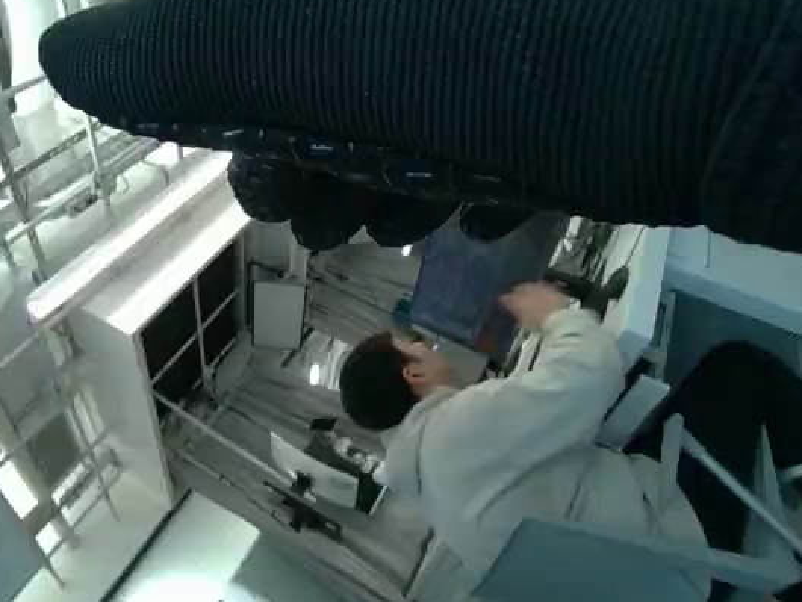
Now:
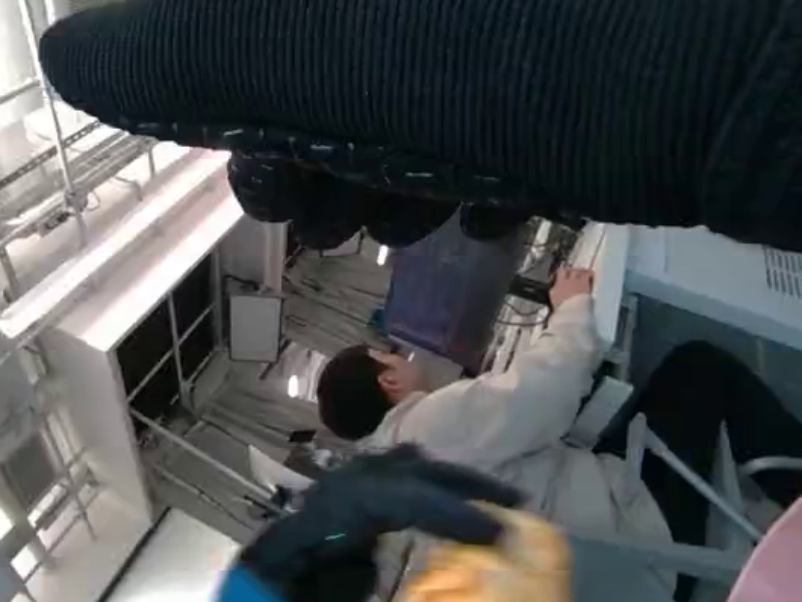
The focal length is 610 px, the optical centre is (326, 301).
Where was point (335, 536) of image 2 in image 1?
moved
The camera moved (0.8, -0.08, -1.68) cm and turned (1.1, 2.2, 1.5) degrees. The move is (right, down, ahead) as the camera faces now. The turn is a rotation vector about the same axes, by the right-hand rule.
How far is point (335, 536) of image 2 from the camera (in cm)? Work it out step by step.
Match in image 1: it moved, so can't triangulate
Estimated depth ~ 22.4 cm
